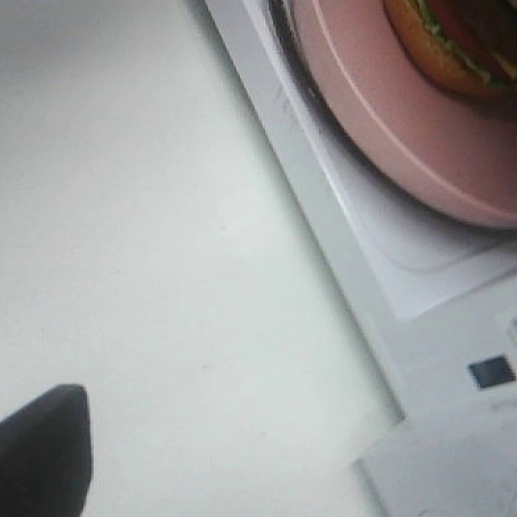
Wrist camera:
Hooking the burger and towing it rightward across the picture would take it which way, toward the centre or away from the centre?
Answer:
Away from the centre.
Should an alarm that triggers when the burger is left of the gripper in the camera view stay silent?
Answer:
Yes.
